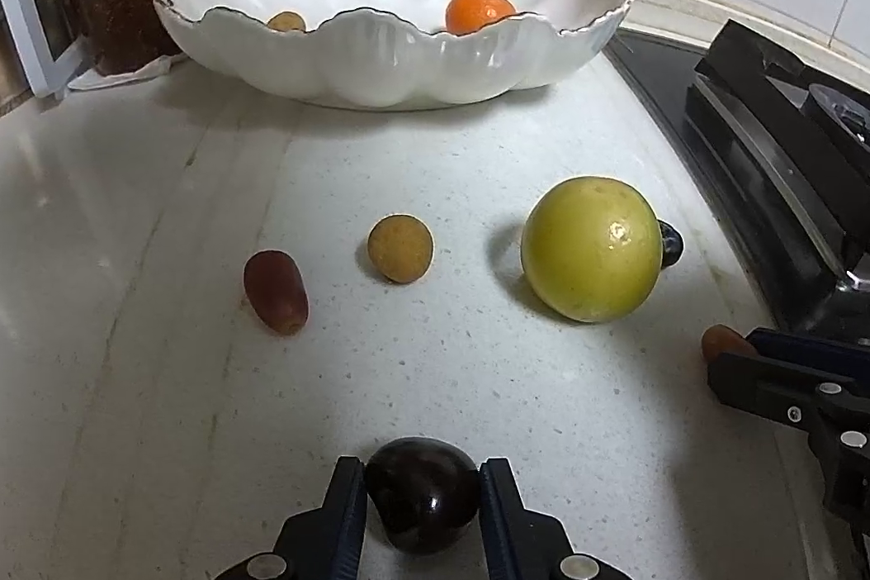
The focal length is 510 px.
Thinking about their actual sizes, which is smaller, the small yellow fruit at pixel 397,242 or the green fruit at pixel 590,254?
small yellow fruit
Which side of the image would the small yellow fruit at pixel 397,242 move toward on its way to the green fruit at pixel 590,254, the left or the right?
right
